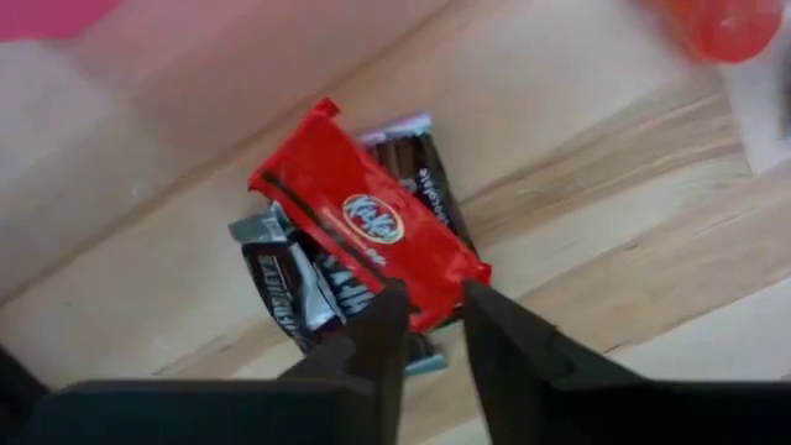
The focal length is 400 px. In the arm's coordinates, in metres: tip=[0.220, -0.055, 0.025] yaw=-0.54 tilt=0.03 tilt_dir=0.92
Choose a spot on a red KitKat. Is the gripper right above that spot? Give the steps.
Red KitKat: pixel (368, 221)
Going straight down, the gripper lands at: (431, 271)
Error right in the image ~ -0.019 m
Error up in the image ~ 0.016 m
Image right, in the arm's axes = (cos(yaw), sin(yaw)) = (cos(-0.54), sin(-0.54)) = (0.858, -0.514)
Image up, in the arm's axes = (-sin(yaw), cos(yaw)) = (0.514, 0.858)
Move = error right * image right + error up * image up = -0.019 * (0.858, -0.514) + 0.016 * (0.514, 0.858) = (-0.008, 0.023) m
New position = tip + move = (0.220, -0.055) + (-0.008, 0.023) = (0.212, -0.032) m
Length of the move = sqrt((-0.008)**2 + 0.023**2) = 0.024 m
Lined up (within 0.02 m)? 0.024 >= 0.02, so no
